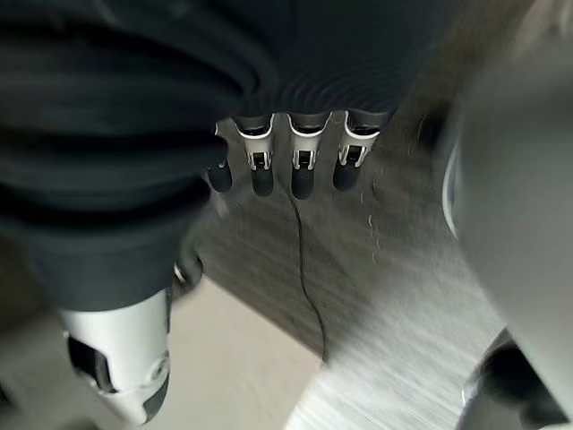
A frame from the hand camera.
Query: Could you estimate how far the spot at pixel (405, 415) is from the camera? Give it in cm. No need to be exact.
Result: 87 cm
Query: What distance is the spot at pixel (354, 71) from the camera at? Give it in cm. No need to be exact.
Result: 7 cm
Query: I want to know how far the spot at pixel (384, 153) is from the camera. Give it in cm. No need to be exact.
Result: 64 cm
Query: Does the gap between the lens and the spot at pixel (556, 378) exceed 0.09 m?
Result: Yep
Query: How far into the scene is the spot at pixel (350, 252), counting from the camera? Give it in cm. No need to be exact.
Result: 77 cm
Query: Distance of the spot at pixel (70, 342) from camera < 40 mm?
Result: Nope
